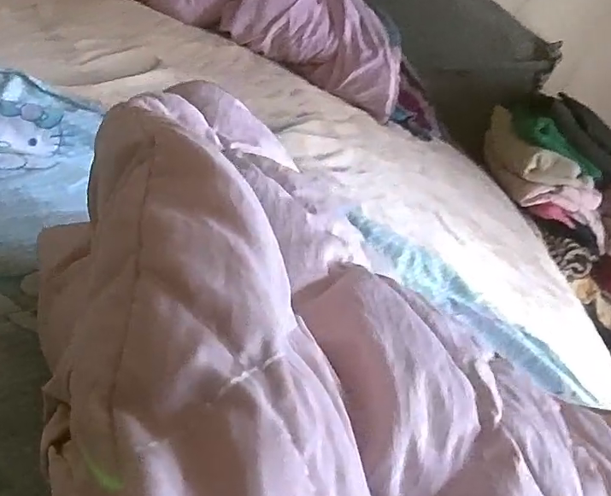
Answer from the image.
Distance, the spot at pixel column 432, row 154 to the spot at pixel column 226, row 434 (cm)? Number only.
140
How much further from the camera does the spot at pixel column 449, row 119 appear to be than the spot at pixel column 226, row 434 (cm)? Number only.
188
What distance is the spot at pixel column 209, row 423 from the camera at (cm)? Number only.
7
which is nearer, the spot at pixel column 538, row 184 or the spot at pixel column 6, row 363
spot at pixel column 6, row 363
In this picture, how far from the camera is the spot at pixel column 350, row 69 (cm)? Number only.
123
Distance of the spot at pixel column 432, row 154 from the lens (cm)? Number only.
139
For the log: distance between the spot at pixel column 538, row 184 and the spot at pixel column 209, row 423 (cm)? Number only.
176
